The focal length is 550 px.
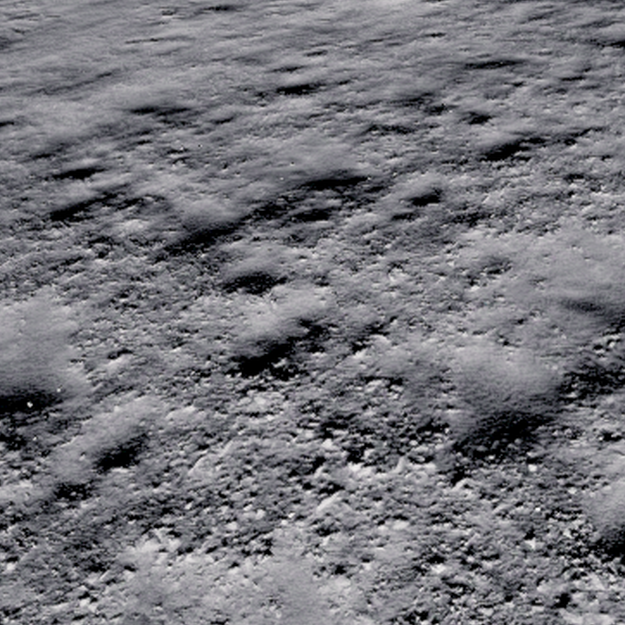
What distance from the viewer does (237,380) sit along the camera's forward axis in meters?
5.11

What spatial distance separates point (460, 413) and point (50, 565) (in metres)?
3.10

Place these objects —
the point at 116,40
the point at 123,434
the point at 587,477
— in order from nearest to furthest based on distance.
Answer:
the point at 587,477 < the point at 123,434 < the point at 116,40

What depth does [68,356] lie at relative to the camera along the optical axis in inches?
226

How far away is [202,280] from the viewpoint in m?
6.14

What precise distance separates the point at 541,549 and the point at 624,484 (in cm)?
76

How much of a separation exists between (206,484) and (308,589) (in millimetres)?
1115

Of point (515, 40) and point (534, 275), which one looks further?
point (515, 40)

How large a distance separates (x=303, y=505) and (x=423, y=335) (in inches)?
69.2

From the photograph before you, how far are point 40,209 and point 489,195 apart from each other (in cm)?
599

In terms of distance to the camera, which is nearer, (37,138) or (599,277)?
(599,277)

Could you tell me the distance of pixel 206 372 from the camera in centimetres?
525

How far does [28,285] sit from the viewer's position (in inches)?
262

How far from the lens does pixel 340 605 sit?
12.3 ft

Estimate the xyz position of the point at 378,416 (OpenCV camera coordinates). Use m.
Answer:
(0.55, 0.80, 4.56)

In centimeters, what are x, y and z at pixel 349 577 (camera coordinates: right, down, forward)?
(26, 166, 383)

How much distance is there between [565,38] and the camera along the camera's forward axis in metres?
8.83

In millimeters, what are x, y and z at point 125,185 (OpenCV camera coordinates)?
(-2603, -1834, 7881)

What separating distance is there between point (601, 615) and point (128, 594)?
2964mm

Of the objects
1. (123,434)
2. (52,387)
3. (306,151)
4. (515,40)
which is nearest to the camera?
(123,434)

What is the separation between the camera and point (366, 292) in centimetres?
553

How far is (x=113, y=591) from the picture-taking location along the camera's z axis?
4.12 metres

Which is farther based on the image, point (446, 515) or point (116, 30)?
point (116, 30)
